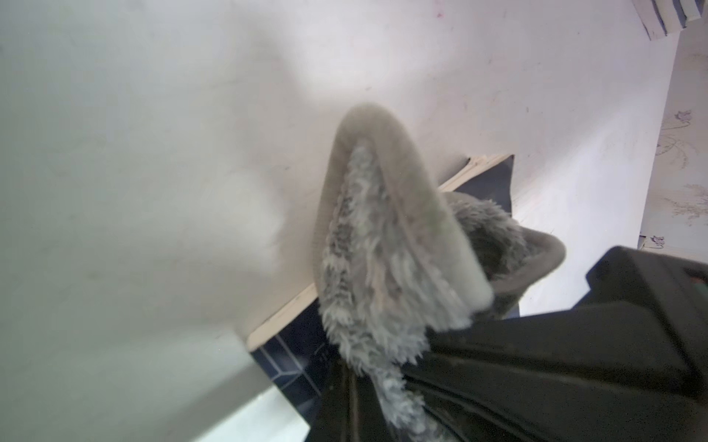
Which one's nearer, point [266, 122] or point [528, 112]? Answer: point [266, 122]
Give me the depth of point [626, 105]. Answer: Approximately 261 mm.
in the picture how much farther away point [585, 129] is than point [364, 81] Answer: Point [585, 129] is farther by 125 mm.
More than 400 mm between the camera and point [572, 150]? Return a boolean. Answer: False
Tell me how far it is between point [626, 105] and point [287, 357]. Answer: Best guess: 392 mm.
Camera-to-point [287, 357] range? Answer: Depth: 86 mm.
